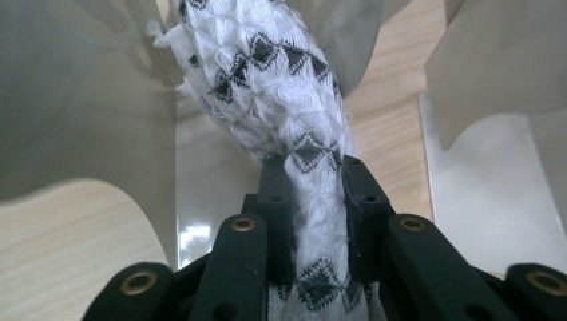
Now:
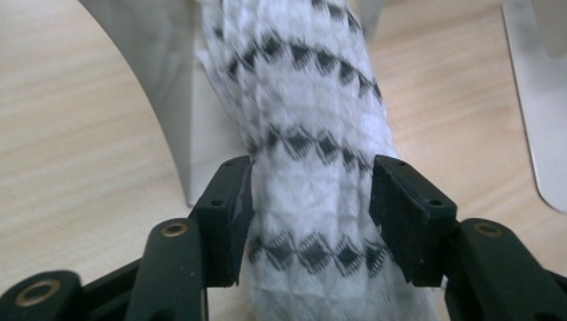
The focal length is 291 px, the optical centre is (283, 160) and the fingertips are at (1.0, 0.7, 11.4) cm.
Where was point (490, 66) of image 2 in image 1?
[407, 148]
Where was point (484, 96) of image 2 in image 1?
[402, 174]
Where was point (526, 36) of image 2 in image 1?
[434, 122]
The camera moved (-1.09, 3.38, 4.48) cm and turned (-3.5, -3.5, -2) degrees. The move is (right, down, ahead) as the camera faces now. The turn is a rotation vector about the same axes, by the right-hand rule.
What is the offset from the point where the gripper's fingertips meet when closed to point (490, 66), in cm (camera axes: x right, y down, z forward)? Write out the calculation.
In image 1: (407, 148)
Lens distortion: small
Without the rotation = (407, 148) rotated by (3.5, 3.5, 2) degrees = (430, 134)
Disparity in y = 134 - 66 = 68 px
Pixels from centre = 134 - 160 = -26 px
Depth = (focal length * move down - pixels from centre * move ahead) / disparity = (291 * 3.38 - (-26) * 4.48) / 68 = (983.58 - (-116.48)) / 68 = 1100.06 / 68 = 16.2 cm
Right of the camera = (x - centre x) * depth / focal length = (490 - 283) * 16.2 / 291 = 11.5 cm
Down from the camera = (y - centre y) * depth / focal length = (66 - 160) * 16.2 / 291 = -5.2 cm
From the fingertips = (right, down, depth) - fingertips = (11.5, -5.2, 16.2) - (1.0, 0.7, 11.4) = (10.5, -5.9, 4.8) cm
Between the fingers? no
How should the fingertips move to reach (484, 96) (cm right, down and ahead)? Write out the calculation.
In image 1: (402, 174)
Lens distortion: small
Without the rotation = (402, 174) rotated by (3.5, 3.5, 2) degrees = (423, 161)
Disparity in y = 161 - 96 = 65 px
Pixels from centre = 161 - 160 = 1 px
Depth = (focal length * move down - pixels from centre * move ahead) / disparity = (291 * 3.38 - 1 * 4.48) / 65 = (983.58 - 4.48) / 65 = 979.1 / 65 = 15.1 cm
Right of the camera = (x - centre x) * depth / focal length = (484 - 283) * 15.1 / 291 = 10.4 cm
Down from the camera = (y - centre y) * depth / focal length = (96 - 160) * 15.1 / 291 = -3.3 cm
From the fingertips = (right, down, depth) - fingertips = (10.4, -3.3, 15.1) - (1.0, 0.7, 11.4) = (9.4, -4.0, 3.7) cm
Between the fingers? no
